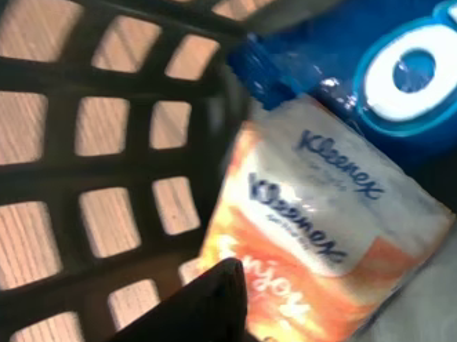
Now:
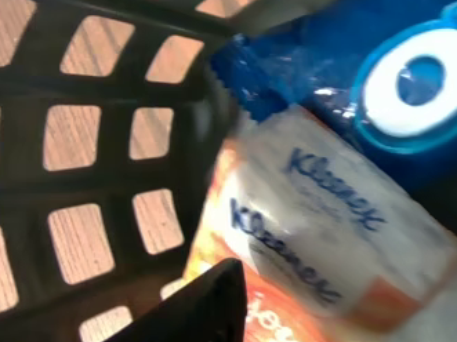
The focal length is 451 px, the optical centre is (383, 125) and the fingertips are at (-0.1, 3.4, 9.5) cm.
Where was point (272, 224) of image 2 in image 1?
[286, 193]
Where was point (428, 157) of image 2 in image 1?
[422, 139]
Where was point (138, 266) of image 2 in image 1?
[160, 245]
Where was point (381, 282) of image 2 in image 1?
[382, 241]
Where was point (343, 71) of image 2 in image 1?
[346, 63]
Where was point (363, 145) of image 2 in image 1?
[364, 129]
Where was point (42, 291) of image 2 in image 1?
[78, 262]
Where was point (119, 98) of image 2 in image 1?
[143, 92]
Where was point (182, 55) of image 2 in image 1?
[200, 54]
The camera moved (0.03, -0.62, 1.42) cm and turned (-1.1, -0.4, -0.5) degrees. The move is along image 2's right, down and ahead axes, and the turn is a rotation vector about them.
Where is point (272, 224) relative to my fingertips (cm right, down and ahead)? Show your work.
Same point in image 1: (286, 193)
Lens distortion: small
Without the rotation = (286, 193) rotated by (1.1, 0.4, 0.5) degrees = (289, 183)
Shift in y = 183 - 224 = -41 px
Pixels from centre = 183 - 125 = 58 px
Depth = (focal length * move down - pixels from centre * move ahead) / shift = (451 * (-0.62) - 58 * 1.42) / (-41) = (-279.62 - 82.36) / (-41) = -361.98 / (-41) = 8.8 cm
Right of the camera = (x - centre x) * depth / focal length = (272 - 383) * 8.8 / 451 = -2.2 cm
Down from the camera = (y - centre y) * depth / focal length = (224 - 125) * 8.8 / 451 = 1.9 cm
Offset = (right, down, depth) - fingertips = (-2.2, 1.9, 8.8) - (-0.1, 3.4, 9.5) = (-2.1, -1.5, -0.7) cm
If I closed now, would that point be between the fingertips? maybe
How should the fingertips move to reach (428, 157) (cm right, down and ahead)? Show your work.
Same point in image 1: (422, 139)
Lens distortion: small
Without the rotation = (422, 139) rotated by (1.1, 0.4, 0.5) degrees = (425, 131)
Shift in y = 131 - 157 = -26 px
Pixels from centre = 131 - 125 = 6 px
Depth = (focal length * move down - pixels from centre * move ahead) / shift = (451 * (-0.62) - 6 * 1.42) / (-26) = (-279.62 - 8.52) / (-26) = -288.14 / (-26) = 11.1 cm
Right of the camera = (x - centre x) * depth / focal length = (428 - 383) * 11.1 / 451 = 1.1 cm
Down from the camera = (y - centre y) * depth / focal length = (157 - 125) * 11.1 / 451 = 0.8 cm
Offset = (right, down, depth) - fingertips = (1.1, 0.8, 11.1) - (-0.1, 3.4, 9.5) = (1.2, -2.6, 1.6) cm
If I closed now, would that point be between the fingertips? no
